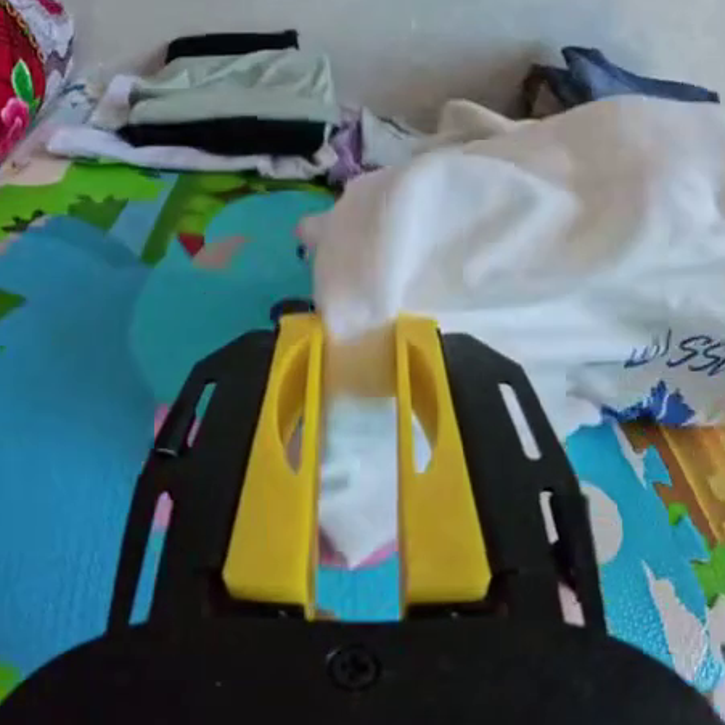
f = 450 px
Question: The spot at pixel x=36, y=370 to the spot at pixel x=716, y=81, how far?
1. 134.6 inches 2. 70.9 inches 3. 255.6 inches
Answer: 2

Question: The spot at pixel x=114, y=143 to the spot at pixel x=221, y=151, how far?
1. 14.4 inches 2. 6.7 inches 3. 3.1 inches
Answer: 2

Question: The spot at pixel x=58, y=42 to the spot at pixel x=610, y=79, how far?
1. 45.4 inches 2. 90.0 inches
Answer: 1

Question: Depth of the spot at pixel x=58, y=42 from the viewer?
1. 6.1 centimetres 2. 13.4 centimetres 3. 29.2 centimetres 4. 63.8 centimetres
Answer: 4

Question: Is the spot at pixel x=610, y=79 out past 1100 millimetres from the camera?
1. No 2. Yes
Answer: 1

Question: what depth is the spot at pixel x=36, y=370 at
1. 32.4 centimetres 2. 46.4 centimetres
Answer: 1

